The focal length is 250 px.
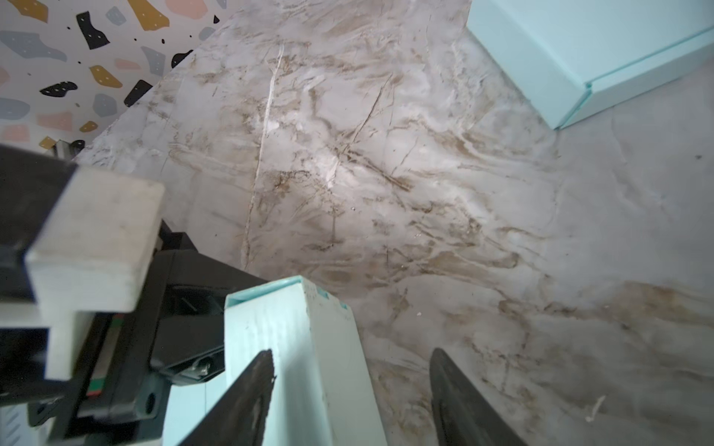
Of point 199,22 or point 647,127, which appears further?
point 199,22

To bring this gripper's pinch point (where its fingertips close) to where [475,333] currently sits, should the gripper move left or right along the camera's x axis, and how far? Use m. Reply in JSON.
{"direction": "right", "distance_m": 0.090}

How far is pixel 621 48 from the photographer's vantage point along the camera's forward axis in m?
0.176

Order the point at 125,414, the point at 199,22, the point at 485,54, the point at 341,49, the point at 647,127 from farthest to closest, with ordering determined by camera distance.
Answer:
the point at 199,22
the point at 341,49
the point at 485,54
the point at 647,127
the point at 125,414

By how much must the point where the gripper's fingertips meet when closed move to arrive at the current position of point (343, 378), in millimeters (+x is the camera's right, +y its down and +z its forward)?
(-3, 28, 37)

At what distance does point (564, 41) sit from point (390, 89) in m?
0.146

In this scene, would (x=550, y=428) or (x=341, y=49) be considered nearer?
(x=550, y=428)

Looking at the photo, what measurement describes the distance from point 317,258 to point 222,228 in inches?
4.65

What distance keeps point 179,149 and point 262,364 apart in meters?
0.352

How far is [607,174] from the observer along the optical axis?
191 mm

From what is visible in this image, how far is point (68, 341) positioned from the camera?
0.083 meters

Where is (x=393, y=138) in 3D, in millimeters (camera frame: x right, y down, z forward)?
(43, -76, 253)

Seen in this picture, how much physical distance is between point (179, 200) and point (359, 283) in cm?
24.6

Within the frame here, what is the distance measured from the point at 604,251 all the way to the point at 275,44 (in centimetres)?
42.7

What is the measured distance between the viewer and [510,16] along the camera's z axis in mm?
213

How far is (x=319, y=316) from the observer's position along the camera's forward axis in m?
0.126

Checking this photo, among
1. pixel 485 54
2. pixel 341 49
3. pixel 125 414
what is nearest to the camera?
pixel 125 414

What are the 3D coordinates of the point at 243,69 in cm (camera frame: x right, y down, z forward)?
(-15.4, -20.2, 36.1)

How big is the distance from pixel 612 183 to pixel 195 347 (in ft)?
0.949

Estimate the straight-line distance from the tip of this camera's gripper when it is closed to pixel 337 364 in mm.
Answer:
41

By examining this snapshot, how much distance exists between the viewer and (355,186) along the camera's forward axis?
24.6cm

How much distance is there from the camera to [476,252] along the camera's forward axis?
0.197 meters

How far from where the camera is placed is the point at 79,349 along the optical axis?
3.92 inches

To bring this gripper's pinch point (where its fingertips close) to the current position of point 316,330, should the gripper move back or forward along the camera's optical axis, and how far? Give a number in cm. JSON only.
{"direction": "forward", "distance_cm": 2.2}

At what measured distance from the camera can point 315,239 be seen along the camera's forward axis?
23.8 centimetres

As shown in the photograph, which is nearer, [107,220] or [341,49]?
[107,220]

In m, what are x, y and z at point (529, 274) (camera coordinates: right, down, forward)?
(0.130, 0.037, 0.182)
